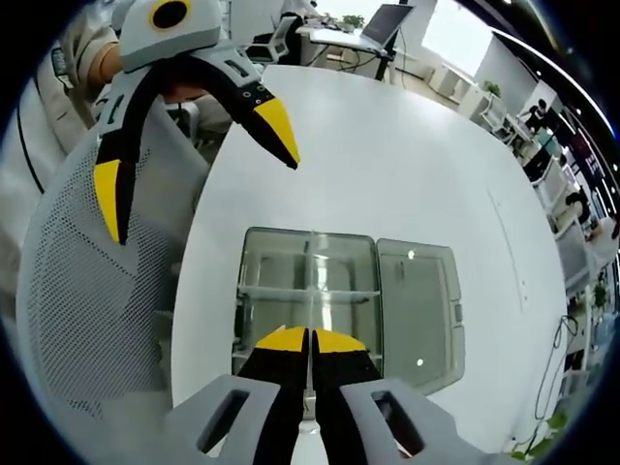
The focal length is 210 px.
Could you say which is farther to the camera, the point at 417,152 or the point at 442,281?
the point at 417,152

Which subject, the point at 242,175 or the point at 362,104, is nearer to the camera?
the point at 242,175

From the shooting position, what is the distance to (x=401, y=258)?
199 millimetres

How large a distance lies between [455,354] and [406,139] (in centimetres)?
38.7

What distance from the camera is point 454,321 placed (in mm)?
173

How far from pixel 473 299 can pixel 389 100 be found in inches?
20.43

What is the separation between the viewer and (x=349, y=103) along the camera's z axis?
15.28 inches

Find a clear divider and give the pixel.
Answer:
[311, 263]

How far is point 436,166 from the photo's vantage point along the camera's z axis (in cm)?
33.1

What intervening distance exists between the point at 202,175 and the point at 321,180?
0.166 meters

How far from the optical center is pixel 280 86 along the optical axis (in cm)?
39.3

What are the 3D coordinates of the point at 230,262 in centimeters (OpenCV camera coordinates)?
(-8.4, 2.7, 20.2)

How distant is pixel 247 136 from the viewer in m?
0.292

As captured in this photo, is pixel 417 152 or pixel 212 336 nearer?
pixel 212 336

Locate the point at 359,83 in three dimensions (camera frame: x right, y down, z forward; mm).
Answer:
(145, -452, 469)

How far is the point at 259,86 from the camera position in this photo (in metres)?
0.107

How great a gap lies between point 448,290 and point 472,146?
20.87 inches

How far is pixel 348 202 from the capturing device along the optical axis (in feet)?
0.837
